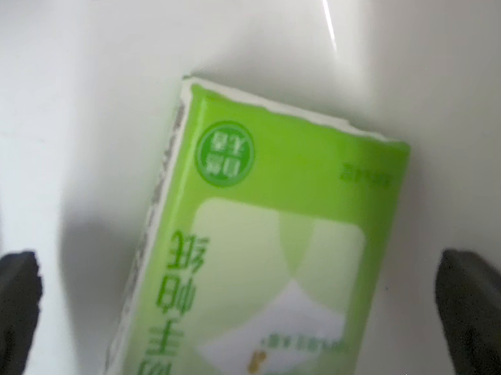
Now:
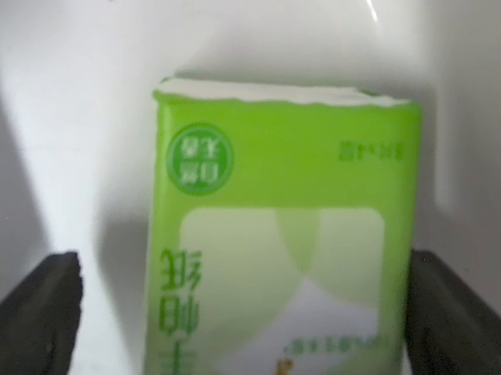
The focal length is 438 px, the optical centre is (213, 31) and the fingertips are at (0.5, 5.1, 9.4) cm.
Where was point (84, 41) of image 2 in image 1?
[61, 34]
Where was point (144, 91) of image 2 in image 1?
[119, 90]
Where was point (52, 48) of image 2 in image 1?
[29, 37]
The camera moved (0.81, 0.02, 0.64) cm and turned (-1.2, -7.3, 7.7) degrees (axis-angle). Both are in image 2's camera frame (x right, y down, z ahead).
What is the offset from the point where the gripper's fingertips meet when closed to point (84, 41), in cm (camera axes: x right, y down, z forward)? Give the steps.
Same point in image 1: (61, 34)
Lens distortion: small
With the camera's turn undone = (61, 34) rotated by (1.2, 7.3, -7.7) degrees = (122, 41)
Parallax in x = 122 − 84 = 38 px
Pixels from centre = 122 − 213 = -91 px
Depth = (focal length × move right − pixels from centre × move ahead) ÷ parallax = (438 × 0.81 − (-91) × 0.64) ÷ 38 = (354.78 − (-58.24)) ÷ 38 = 413.02 ÷ 38 = 10.9 cm
Right of the camera = (x − centre x) × depth ÷ focal length = (84 − 213) × 10.9 ÷ 438 = -3.2 cm
Down from the camera = (y − centre y) × depth ÷ focal length = (41 − 31) × 10.9 ÷ 438 = 0.2 cm
Offset = (right, down, depth) − fingertips = (-3.2, 0.2, 10.9) − (0.5, 5.1, 9.4) = (-3.7, -4.9, 1.5) cm
Between the fingers? no
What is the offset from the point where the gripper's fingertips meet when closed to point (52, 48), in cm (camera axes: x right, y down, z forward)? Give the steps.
Same point in image 1: (29, 37)
Lens distortion: small
With the camera's turn undone = (29, 37) rotated by (1.2, 7.3, -7.7) degrees = (93, 48)
Parallax in x = 93 − 52 = 41 px
Pixels from centre = 93 − 213 = -120 px
Depth = (focal length × move right − pixels from centre × move ahead) ÷ parallax = (438 × 0.81 − (-120) × 0.64) ÷ 41 = (354.78 − (-76.8)) ÷ 41 = 431.58 ÷ 41 = 10.5 cm
Right of the camera = (x − centre x) × depth ÷ focal length = (52 − 213) × 10.5 ÷ 438 = -3.9 cm
Down from the camera = (y − centre y) × depth ÷ focal length = (48 − 31) × 10.5 ÷ 438 = 0.4 cm
Offset = (right, down, depth) − fingertips = (-3.9, 0.4, 10.5) − (0.5, 5.1, 9.4) = (-4.4, -4.7, 1.1) cm
Between the fingers? no
